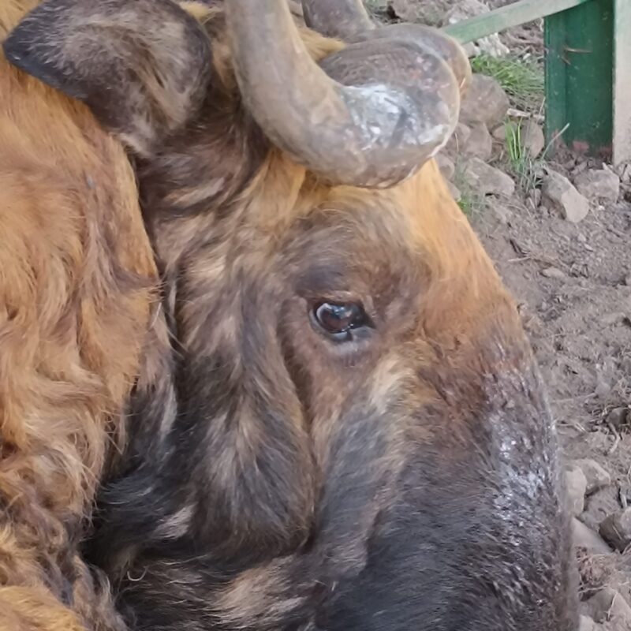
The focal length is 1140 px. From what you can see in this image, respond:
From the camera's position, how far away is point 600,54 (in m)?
5.39

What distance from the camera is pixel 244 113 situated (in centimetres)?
193

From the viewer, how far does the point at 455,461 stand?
6.61ft

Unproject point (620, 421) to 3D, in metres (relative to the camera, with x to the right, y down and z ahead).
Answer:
(1.04, 0.36, 3.90)

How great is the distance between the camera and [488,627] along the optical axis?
2.04m

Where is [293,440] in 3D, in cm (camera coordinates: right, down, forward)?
(-4, 22, 201)

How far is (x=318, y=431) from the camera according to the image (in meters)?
2.01

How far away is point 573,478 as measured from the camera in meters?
3.45

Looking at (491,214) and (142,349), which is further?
(491,214)

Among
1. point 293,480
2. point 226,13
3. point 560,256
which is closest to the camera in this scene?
point 226,13

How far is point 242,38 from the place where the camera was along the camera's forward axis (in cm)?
170

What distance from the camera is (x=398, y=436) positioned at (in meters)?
2.02

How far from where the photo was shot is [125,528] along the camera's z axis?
2.09m

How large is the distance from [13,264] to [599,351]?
2.93 m

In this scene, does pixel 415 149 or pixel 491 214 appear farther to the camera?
pixel 491 214

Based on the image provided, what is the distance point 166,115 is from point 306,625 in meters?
0.96

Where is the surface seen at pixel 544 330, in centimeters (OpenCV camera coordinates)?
(88, 6, 438)

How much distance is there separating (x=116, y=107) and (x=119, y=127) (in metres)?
0.04

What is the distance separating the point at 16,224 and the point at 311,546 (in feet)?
2.53

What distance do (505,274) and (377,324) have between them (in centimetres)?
278

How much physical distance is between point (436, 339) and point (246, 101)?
1.78ft

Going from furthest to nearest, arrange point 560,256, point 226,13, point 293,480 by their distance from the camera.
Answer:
point 560,256
point 293,480
point 226,13

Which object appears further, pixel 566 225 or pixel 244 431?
pixel 566 225
